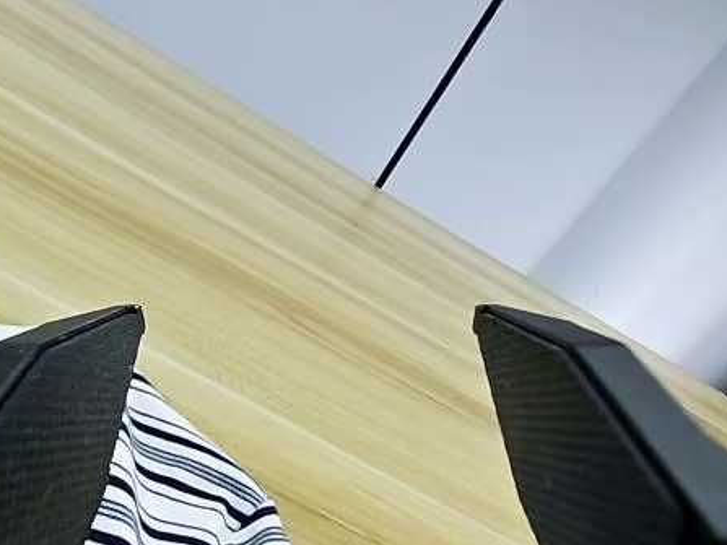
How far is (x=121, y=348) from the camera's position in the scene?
89mm

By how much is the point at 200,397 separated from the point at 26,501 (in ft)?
0.582

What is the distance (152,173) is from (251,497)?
325 mm

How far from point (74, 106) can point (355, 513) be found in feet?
1.451

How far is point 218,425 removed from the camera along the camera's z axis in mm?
224

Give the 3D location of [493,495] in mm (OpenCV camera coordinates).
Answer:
(79, 137, 307)

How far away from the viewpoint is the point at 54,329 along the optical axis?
0.074 metres

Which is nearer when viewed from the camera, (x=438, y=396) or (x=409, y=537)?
(x=409, y=537)

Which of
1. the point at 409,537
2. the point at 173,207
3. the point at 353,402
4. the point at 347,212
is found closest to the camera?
the point at 409,537

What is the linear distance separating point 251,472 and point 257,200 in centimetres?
36.0

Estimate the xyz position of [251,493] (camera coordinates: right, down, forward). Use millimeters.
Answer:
(-47, 93, 202)

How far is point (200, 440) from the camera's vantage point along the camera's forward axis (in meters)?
0.208

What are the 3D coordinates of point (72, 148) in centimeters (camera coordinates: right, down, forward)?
(-23.3, -9.9, 37.9)

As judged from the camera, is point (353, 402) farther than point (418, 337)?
No

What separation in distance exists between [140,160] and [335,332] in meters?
0.245

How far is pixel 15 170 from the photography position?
30.5 cm

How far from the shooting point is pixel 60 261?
25.7 centimetres

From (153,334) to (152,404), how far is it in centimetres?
5.4

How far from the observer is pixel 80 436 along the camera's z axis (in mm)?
75

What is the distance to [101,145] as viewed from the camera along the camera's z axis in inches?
16.29

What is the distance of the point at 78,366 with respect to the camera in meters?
0.074

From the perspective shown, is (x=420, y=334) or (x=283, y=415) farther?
(x=420, y=334)

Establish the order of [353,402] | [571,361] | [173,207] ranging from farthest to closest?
[173,207] > [353,402] > [571,361]
